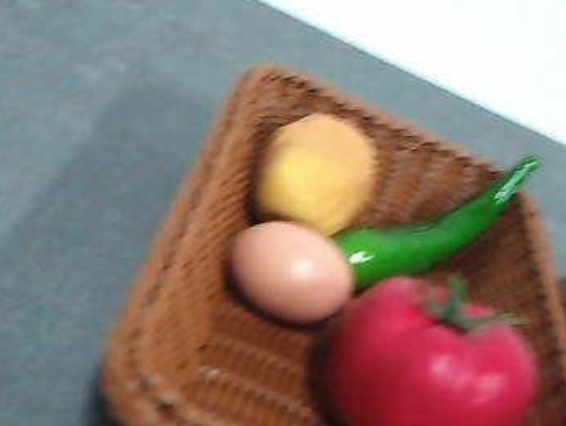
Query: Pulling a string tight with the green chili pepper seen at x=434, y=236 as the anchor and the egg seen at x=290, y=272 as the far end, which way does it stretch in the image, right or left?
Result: Left.
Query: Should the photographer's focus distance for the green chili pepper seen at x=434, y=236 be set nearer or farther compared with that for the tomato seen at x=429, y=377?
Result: Farther.
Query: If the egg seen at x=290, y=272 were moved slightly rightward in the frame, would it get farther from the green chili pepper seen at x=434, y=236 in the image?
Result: No.
